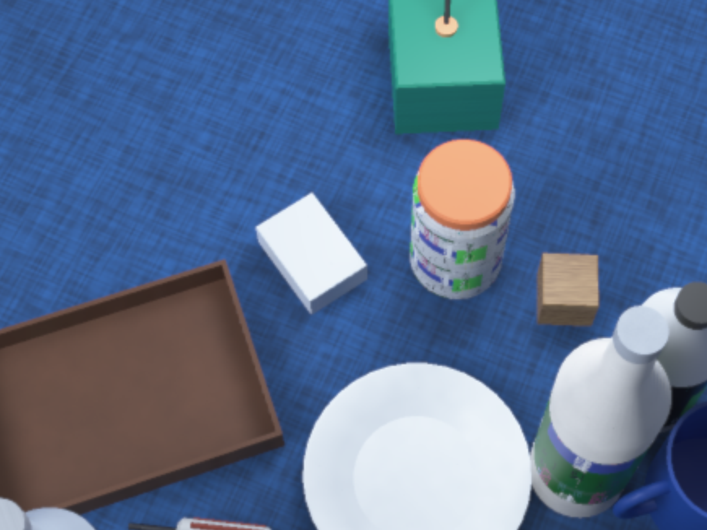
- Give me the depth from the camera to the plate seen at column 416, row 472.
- 108.2 centimeters
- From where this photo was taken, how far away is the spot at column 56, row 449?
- 109.7 centimeters
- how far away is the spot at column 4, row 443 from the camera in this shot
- 110.0 centimeters
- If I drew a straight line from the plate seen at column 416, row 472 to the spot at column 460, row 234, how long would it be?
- 19.1 centimeters
